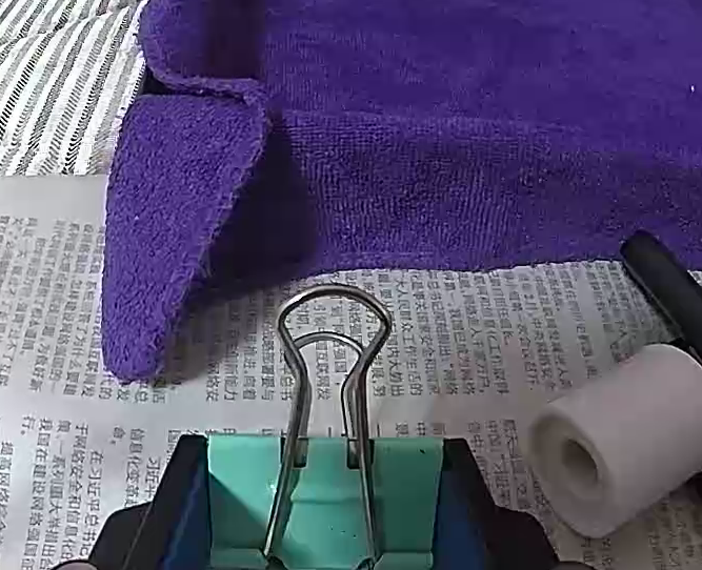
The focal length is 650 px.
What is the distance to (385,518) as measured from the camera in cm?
10.7

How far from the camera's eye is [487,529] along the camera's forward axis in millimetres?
86

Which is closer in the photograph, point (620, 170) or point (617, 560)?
point (617, 560)

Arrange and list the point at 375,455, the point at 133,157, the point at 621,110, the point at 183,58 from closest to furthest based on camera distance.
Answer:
the point at 375,455 → the point at 133,157 → the point at 183,58 → the point at 621,110

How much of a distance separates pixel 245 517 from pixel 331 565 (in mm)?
17

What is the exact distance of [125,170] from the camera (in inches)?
5.15

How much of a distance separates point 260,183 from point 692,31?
0.254 metres

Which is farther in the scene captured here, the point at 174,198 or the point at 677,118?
the point at 677,118

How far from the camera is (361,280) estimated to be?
158 mm

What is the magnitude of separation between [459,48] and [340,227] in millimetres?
114

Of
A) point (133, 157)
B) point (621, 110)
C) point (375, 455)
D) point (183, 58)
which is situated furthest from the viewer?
point (621, 110)

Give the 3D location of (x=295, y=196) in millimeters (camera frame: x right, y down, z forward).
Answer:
(-12, -20, 142)

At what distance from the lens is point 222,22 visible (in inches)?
7.67

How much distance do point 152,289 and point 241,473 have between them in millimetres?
41

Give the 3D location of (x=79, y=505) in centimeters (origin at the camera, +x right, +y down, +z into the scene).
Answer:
(-5.4, 4.4, 11.5)

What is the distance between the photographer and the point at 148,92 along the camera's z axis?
0.144 m

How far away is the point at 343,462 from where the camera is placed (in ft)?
0.357

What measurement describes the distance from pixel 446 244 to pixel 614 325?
4.8 cm

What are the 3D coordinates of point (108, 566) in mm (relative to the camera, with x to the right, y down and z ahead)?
(-32, 38, 77)

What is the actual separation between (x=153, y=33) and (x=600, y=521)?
160 millimetres

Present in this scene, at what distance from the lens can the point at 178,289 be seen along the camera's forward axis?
0.122 m

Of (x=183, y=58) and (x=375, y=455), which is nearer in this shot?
(x=375, y=455)

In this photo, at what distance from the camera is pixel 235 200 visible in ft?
0.413
